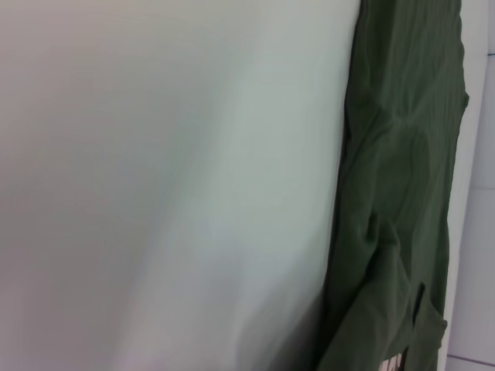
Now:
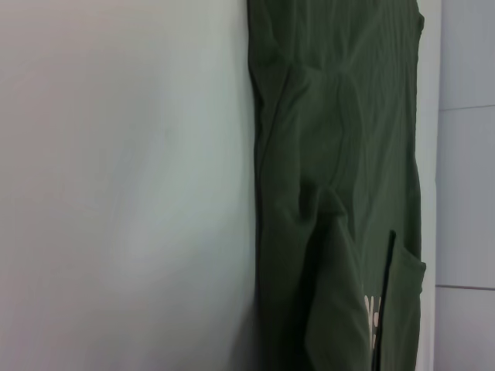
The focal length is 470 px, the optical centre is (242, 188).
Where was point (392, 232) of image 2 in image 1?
[422, 284]
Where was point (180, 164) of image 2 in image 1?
[297, 165]
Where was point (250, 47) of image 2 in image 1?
[349, 88]
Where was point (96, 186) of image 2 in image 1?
[254, 163]
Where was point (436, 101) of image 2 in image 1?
[469, 176]
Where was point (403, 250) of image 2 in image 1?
[429, 303]
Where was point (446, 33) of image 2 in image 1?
[485, 116]
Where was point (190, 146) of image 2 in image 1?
[304, 153]
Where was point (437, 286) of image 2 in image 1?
[449, 356]
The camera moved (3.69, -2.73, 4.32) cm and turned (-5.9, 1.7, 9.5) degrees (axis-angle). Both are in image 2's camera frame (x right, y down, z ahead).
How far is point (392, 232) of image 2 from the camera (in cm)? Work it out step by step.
Match in image 1: (422, 284)
Lens distortion: small
Corrected for the turn = (422, 284) rotated by (5.9, -1.7, -9.5) degrees = (413, 205)
Disparity in y = 205 − 232 = -27 px
Pixels from centre = 205 − 188 = 17 px
Depth = (focal length × move down − pixels from centre × move ahead) ÷ disparity = (470 × (-2.73) − 17 × 4.32) ÷ (-27) = (-1283.1 − 73.44) ÷ (-27) = -1356.54 ÷ (-27) = 50.2 cm
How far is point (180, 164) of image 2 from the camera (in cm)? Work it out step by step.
Match in image 1: (297, 165)
Lens distortion: small
Corrected for the turn = (297, 165) rotated by (5.9, -1.7, -9.5) degrees = (275, 109)
Disparity in x = 275 − 180 = 95 px
Pixels from centre = 275 − 242 = 33 px
Depth = (focal length × move right − pixels from centre × move ahead) ÷ disparity = (470 × 3.69 − 33 × 4.32) ÷ 95 = (1734.3 − 142.56) ÷ 95 = 1591.74 ÷ 95 = 16.8 cm
